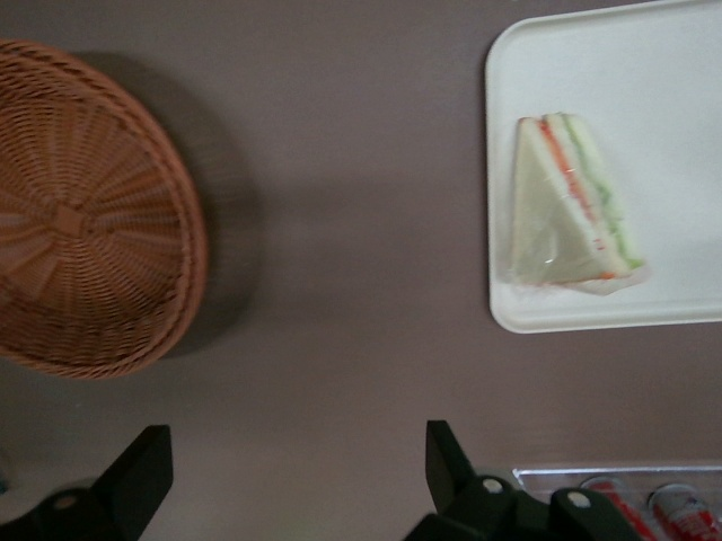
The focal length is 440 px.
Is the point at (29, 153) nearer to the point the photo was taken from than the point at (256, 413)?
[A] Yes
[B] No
[A]
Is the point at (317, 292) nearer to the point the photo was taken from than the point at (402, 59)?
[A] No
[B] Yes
[A]
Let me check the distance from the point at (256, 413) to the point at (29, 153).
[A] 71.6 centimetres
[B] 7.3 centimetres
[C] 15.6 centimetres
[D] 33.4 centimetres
[D]
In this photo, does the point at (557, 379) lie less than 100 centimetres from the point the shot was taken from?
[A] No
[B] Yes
[B]
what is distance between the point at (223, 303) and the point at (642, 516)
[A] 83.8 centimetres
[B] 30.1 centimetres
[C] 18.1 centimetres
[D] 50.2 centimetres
[D]
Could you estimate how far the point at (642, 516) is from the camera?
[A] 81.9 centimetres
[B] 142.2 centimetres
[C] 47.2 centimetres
[C]
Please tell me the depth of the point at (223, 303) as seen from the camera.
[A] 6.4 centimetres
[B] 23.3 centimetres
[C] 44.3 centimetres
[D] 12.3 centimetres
[C]
